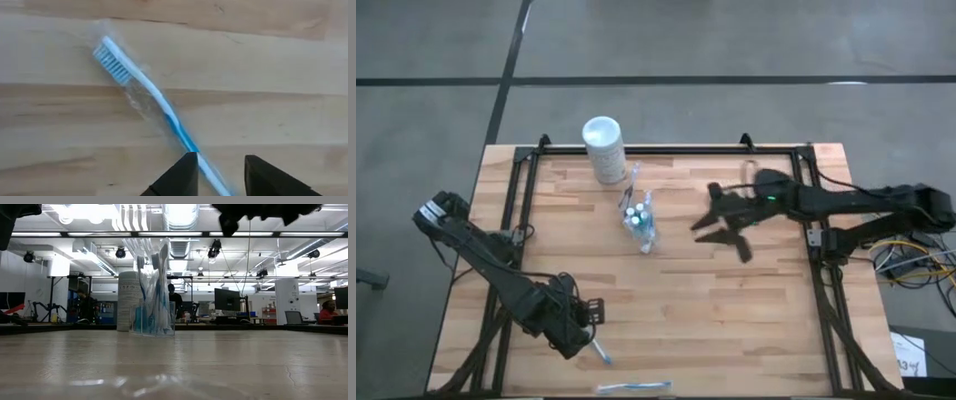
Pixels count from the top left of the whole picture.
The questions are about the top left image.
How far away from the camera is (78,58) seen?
0.630 feet

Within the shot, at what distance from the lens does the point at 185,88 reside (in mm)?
208

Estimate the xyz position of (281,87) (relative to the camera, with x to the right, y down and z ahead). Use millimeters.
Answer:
(88, -8, 219)

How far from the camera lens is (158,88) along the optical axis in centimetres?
20.5

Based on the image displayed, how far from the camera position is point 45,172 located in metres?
0.207

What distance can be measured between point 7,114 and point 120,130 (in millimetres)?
75

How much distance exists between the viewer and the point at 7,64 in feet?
0.613

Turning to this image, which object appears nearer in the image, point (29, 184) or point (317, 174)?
point (29, 184)

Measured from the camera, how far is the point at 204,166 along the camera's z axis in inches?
8.79

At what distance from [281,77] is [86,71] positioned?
14.7cm

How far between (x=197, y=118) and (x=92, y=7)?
0.106m

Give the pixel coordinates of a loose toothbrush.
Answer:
[174, 120]

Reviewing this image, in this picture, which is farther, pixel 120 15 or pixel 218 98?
pixel 218 98

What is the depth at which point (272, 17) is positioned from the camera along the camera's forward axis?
0.204m

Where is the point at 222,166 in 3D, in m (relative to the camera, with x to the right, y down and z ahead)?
(0.041, 0.058, 0.228)

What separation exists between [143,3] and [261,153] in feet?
0.499

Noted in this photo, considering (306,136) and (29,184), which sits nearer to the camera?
(29,184)

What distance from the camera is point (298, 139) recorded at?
0.233 meters
